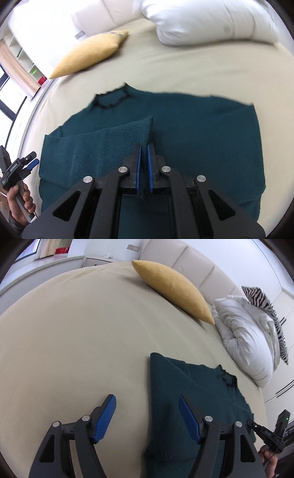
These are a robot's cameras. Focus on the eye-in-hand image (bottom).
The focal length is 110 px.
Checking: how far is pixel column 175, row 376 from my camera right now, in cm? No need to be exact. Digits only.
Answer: 17
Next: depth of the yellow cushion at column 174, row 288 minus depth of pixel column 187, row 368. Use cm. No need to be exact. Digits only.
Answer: 13
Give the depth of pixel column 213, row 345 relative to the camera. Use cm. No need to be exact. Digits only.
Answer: 38
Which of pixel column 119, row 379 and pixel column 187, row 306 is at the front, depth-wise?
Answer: pixel column 119, row 379
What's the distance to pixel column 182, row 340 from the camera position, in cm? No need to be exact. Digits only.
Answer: 26
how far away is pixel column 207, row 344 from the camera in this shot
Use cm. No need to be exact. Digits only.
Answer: 34
